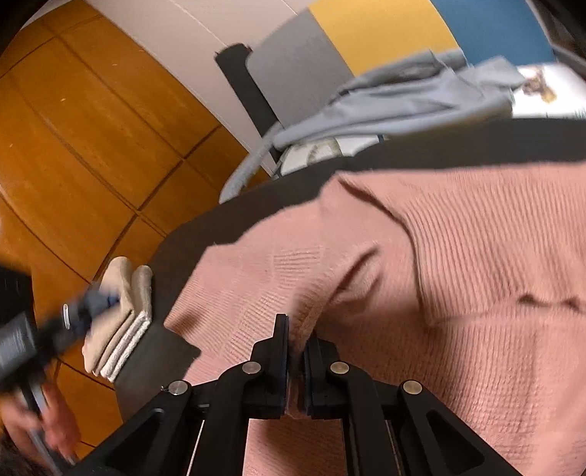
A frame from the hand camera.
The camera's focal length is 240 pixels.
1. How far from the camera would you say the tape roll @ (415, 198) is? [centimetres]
not visible
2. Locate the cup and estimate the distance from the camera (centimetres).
cup not found
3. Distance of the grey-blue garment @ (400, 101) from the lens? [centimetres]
47.2
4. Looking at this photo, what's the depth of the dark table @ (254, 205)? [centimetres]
42.5
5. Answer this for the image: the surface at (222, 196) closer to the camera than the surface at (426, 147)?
no
